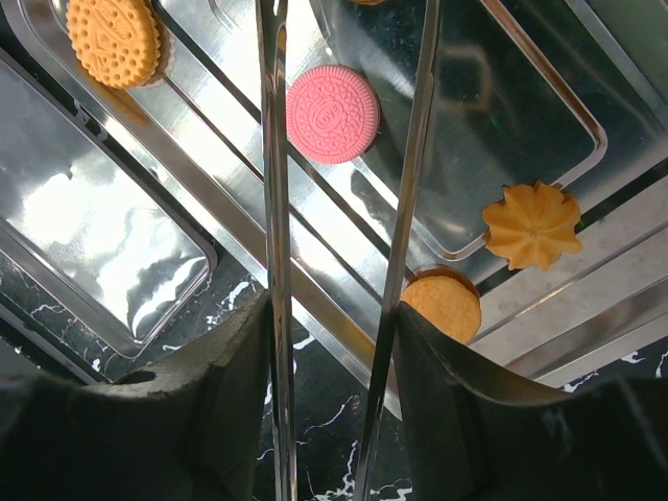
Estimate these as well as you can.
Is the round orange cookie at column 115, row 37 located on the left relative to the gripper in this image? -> Yes.
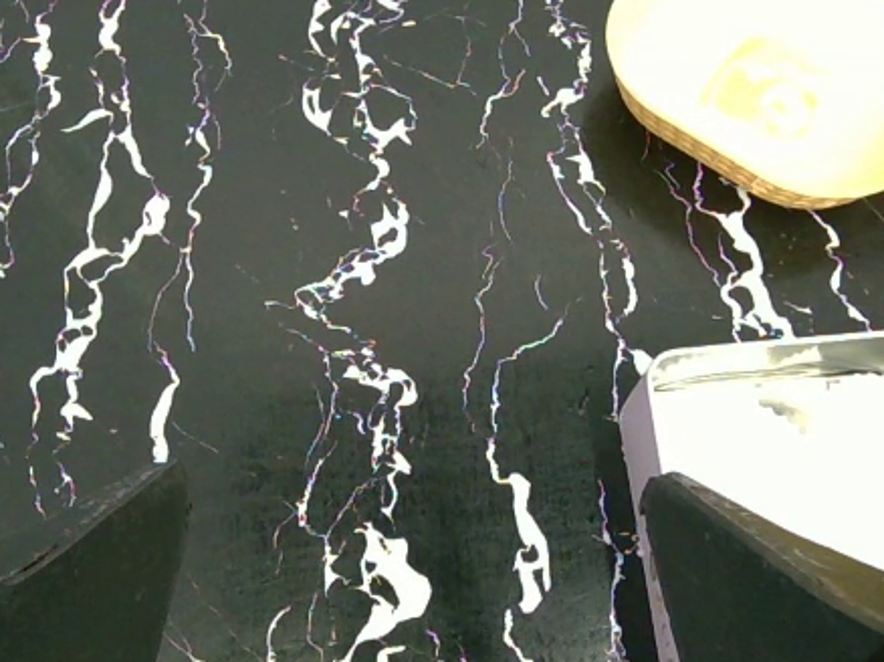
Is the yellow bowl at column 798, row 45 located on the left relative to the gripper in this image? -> No.
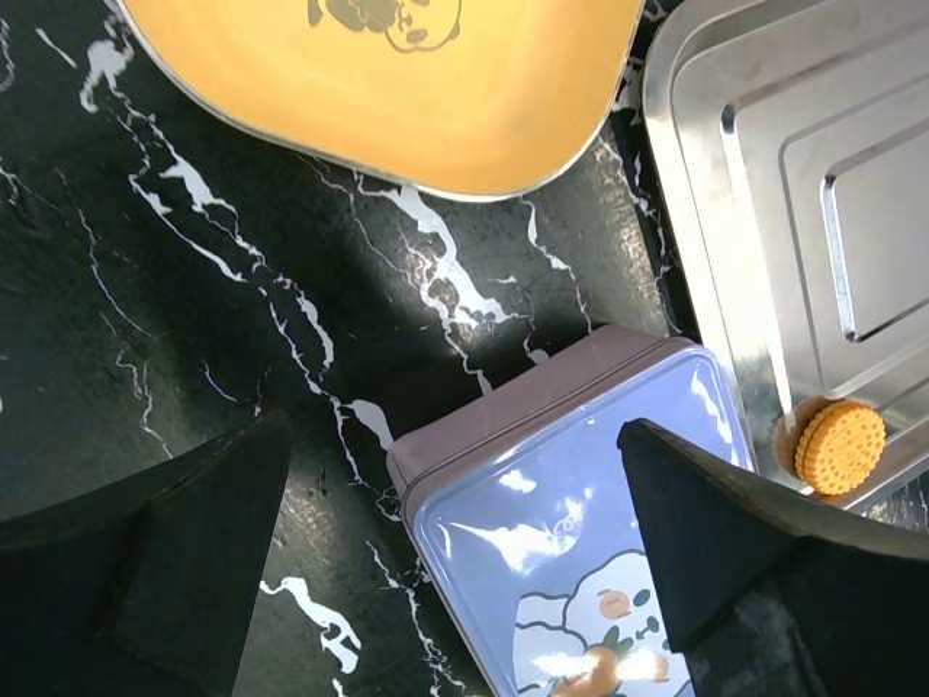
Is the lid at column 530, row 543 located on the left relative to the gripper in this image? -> No.
